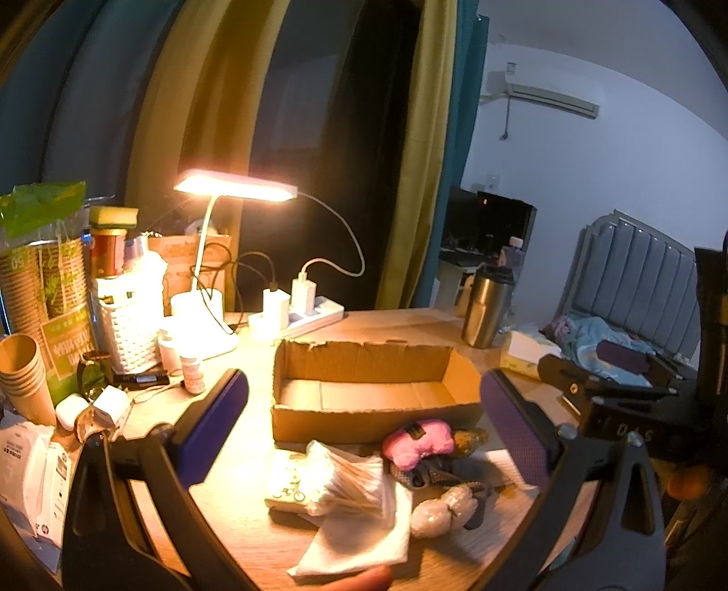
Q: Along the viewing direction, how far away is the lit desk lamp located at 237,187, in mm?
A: 259 millimetres
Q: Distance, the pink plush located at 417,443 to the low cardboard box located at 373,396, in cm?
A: 13.1 centimetres
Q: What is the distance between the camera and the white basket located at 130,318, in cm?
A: 26.0 centimetres
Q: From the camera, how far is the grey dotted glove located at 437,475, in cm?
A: 23.4 centimetres
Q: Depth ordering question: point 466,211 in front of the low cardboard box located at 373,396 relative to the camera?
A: No
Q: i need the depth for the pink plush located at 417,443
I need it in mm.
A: 245 millimetres
